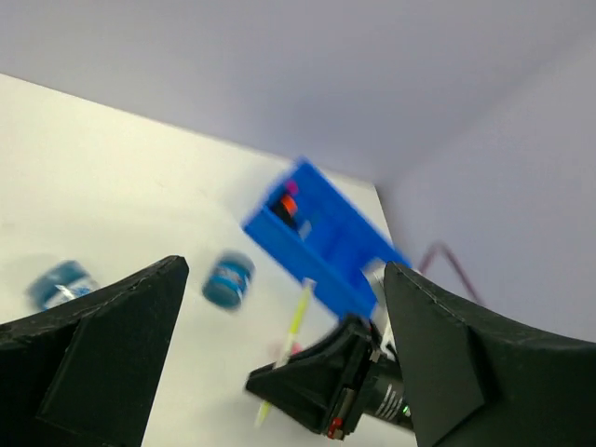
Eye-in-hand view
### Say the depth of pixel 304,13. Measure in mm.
557

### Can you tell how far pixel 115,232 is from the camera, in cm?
55.6

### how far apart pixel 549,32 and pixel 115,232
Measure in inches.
32.3

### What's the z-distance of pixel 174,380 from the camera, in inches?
20.0

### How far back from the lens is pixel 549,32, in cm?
65.1

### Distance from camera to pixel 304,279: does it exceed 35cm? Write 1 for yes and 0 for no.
1

